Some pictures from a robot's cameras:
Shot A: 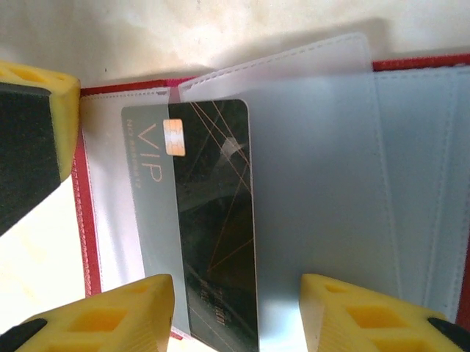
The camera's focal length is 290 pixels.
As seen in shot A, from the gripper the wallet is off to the left.
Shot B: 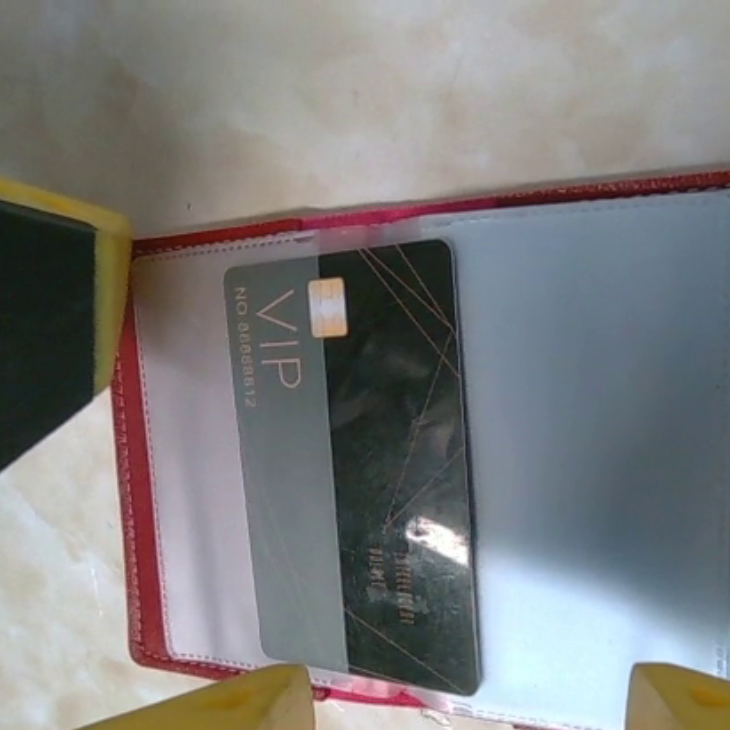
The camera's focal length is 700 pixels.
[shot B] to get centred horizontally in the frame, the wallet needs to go left.
